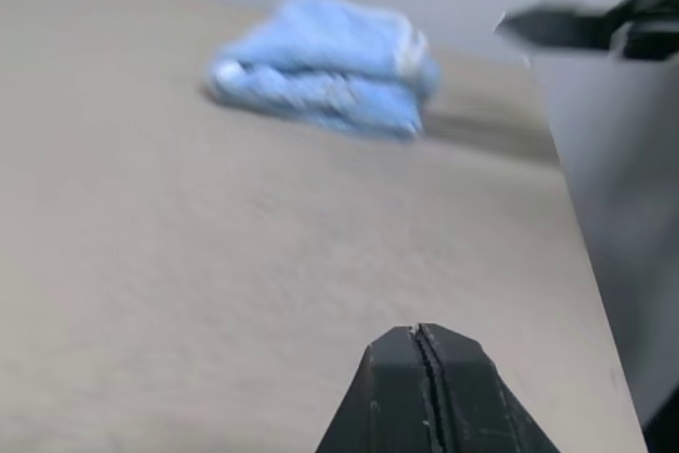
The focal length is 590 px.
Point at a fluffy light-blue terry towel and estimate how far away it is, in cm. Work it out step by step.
Location: (337, 64)
Endpoints: (239, 41), (437, 86)
Size in pixels = √((437 − 239)² + (86 − 41)²) = 203 px
True size ≈ 14.1 cm
Distance from the camera = focal length × true size / size in pixels = 590 × 14.1 / 203 = 41.0 cm
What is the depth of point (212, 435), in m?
0.178
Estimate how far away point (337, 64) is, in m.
0.401
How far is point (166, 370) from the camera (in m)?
0.198
